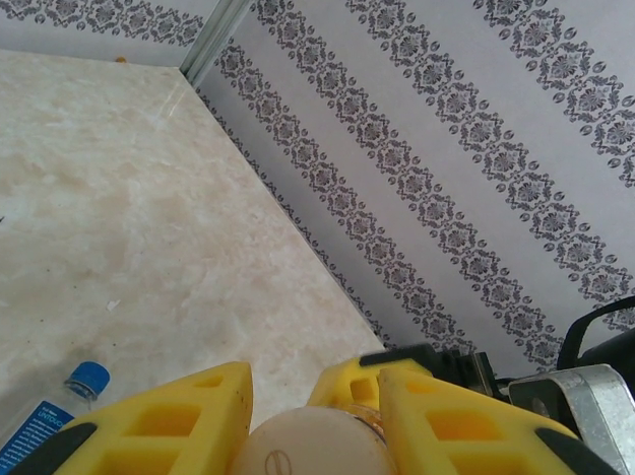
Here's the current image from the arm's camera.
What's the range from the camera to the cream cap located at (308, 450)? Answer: around 0.07 metres
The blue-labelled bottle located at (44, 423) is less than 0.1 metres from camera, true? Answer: no
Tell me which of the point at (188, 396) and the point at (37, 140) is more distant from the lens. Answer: the point at (37, 140)
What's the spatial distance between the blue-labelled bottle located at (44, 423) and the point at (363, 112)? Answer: around 0.61 metres
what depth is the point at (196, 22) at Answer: around 0.74 metres
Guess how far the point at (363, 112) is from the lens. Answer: around 0.70 metres
